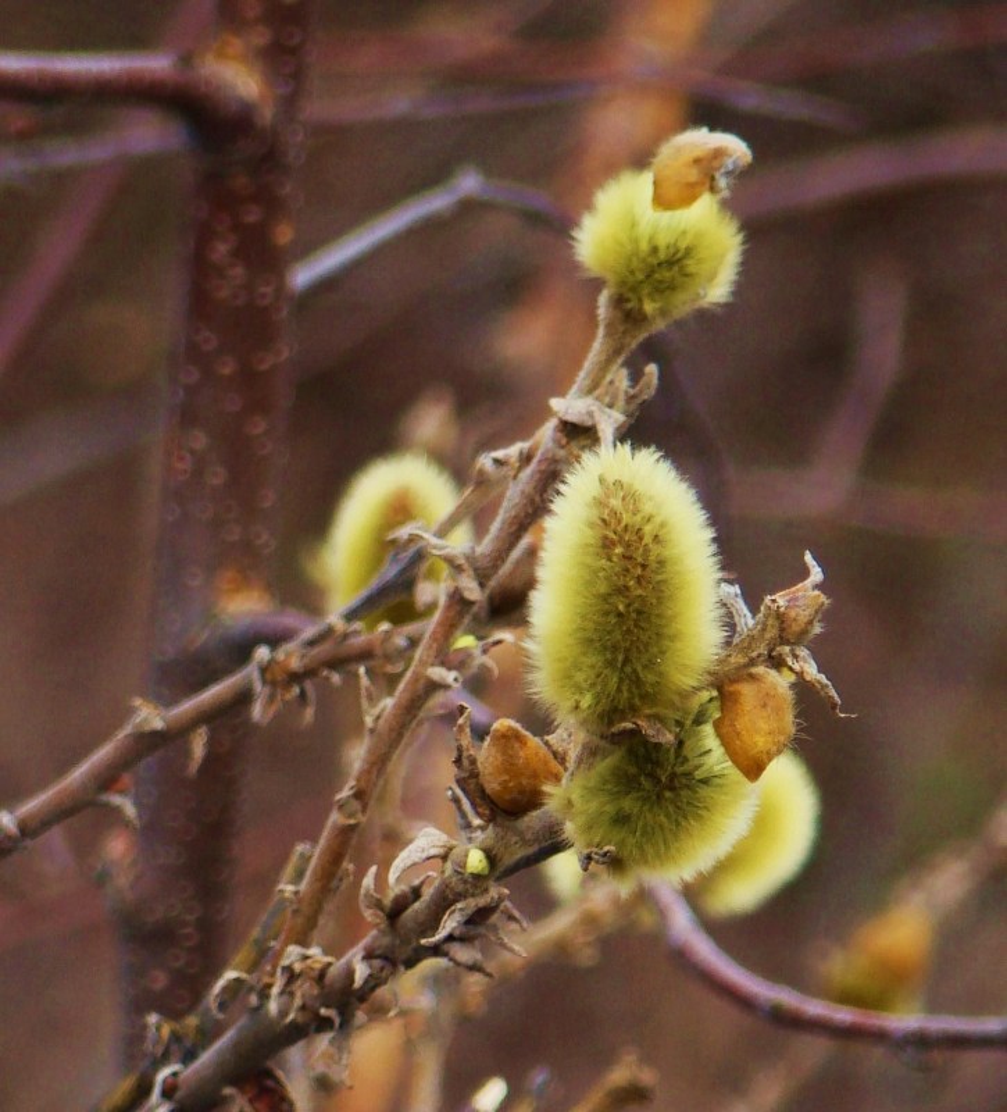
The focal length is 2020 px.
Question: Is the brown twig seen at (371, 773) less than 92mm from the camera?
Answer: nope

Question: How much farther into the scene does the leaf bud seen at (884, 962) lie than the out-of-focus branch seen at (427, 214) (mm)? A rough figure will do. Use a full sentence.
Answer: The leaf bud seen at (884, 962) sits deeper in the scene than the out-of-focus branch seen at (427, 214), by 41mm.

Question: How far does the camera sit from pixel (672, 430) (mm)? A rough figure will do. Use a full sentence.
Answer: The depth of pixel (672, 430) is 254mm.

